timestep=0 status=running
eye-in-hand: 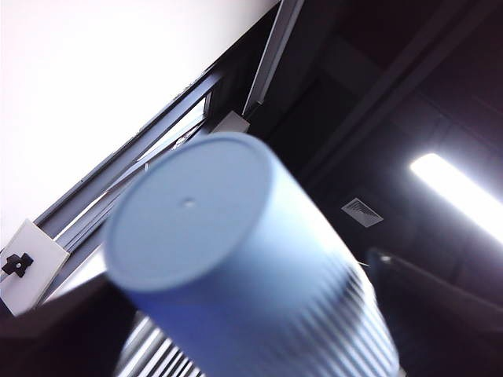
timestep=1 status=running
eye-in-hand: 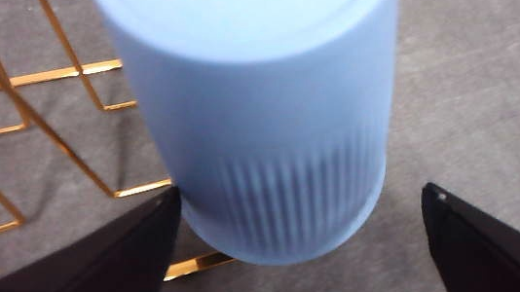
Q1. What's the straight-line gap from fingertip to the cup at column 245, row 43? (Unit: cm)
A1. 7

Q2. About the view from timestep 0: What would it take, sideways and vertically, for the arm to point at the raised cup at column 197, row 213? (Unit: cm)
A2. 1 left and 4 up

